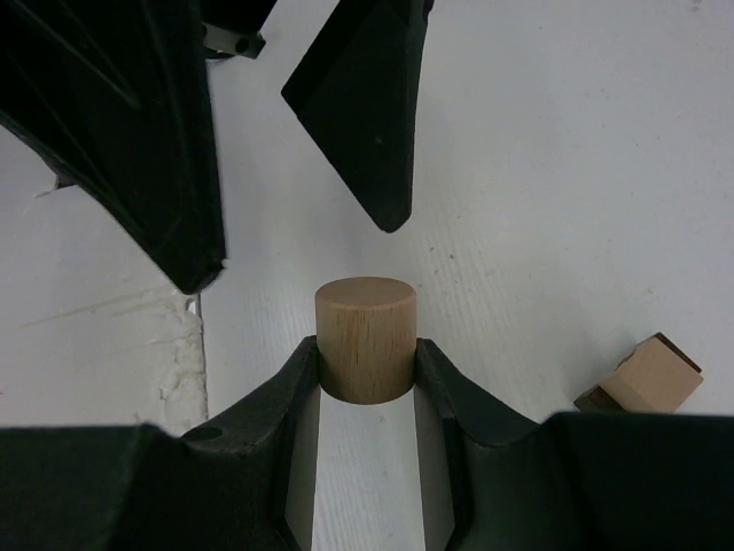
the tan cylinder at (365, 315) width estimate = 28 mm
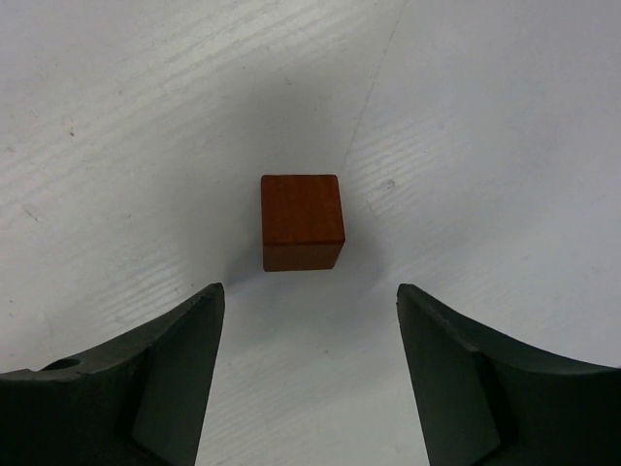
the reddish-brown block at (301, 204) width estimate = 26 mm
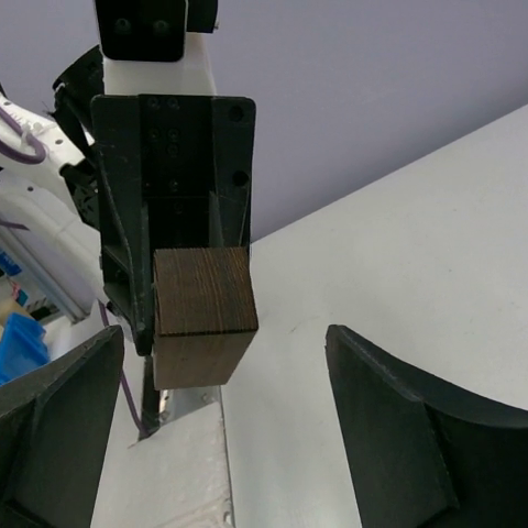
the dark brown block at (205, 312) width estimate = 30 mm
